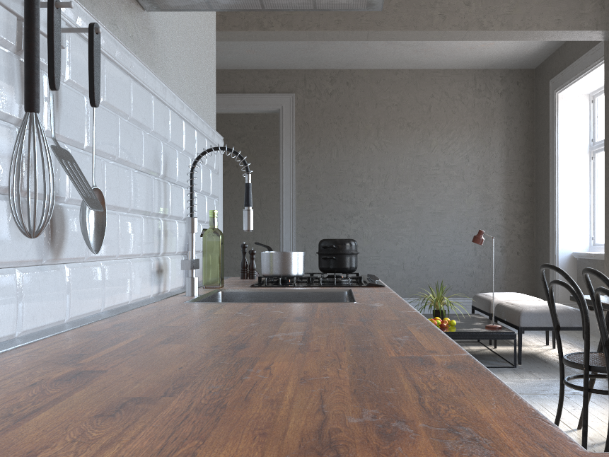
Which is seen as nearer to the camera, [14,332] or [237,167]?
[14,332]

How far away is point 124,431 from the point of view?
1.78 ft

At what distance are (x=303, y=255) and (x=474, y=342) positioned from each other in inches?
171

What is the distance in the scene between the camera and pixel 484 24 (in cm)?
517

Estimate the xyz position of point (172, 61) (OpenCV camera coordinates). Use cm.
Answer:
(-46, -59, 225)

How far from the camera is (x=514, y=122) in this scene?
814cm

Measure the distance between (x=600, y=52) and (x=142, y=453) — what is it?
661cm

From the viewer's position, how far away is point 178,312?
1.48 metres

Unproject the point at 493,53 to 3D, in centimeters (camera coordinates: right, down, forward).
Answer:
(228, -211, 752)

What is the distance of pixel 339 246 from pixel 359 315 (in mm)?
1242

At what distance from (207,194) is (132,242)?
1016 millimetres

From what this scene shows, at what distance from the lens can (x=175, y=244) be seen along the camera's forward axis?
82.4 inches

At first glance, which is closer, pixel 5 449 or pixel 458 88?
pixel 5 449

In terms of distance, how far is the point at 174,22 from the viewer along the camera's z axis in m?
2.28

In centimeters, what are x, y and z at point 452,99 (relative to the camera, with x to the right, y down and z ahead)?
(194, -170, 819)

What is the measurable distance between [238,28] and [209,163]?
295 centimetres

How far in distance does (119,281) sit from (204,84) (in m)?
1.46

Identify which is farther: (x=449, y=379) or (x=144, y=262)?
(x=144, y=262)

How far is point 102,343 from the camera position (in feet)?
3.36

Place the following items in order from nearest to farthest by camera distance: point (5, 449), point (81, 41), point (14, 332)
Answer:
point (5, 449) → point (14, 332) → point (81, 41)

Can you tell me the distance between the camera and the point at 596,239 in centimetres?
713

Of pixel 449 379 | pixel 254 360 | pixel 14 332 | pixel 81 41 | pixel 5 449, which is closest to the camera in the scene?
pixel 5 449

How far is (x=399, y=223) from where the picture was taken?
819cm
